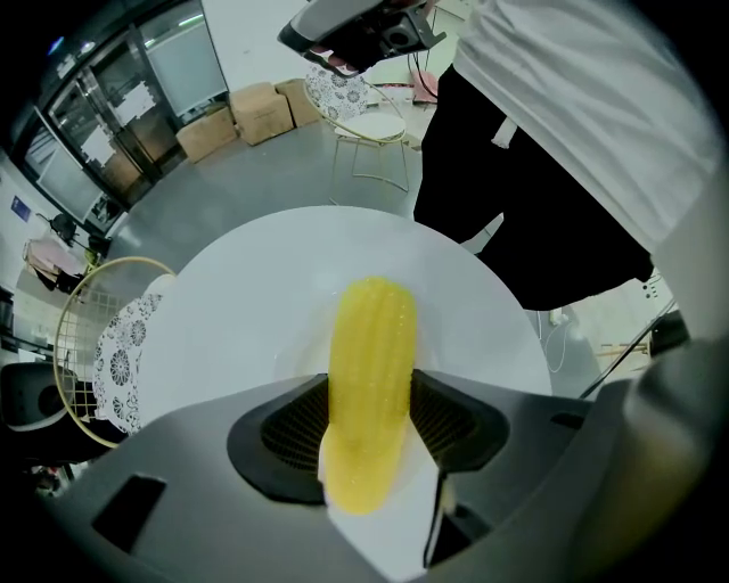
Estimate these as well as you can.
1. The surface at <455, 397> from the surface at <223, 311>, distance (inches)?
8.0
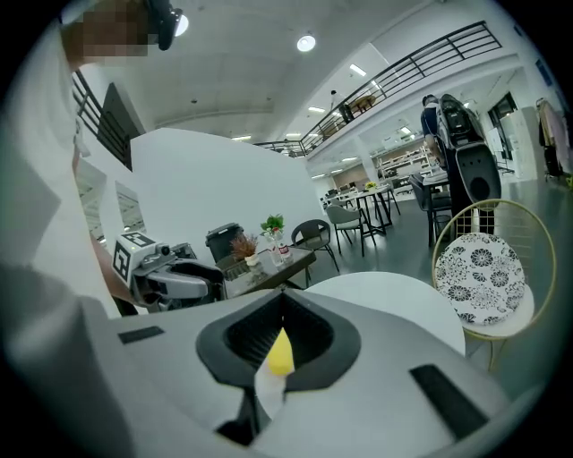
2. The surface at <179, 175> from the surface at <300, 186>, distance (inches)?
109.3
